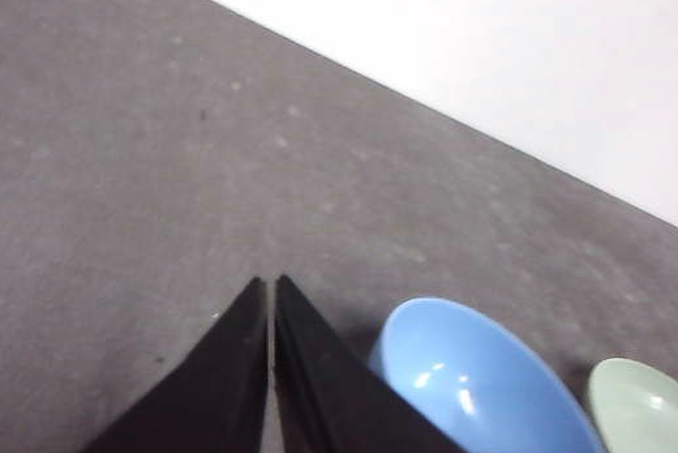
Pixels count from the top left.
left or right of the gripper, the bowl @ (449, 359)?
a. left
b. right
b.
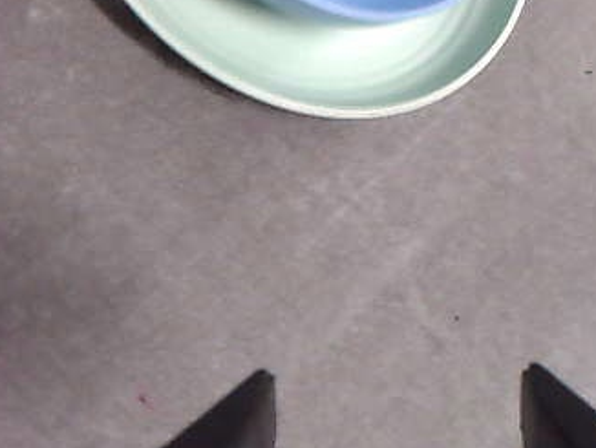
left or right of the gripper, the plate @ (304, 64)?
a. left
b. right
a.
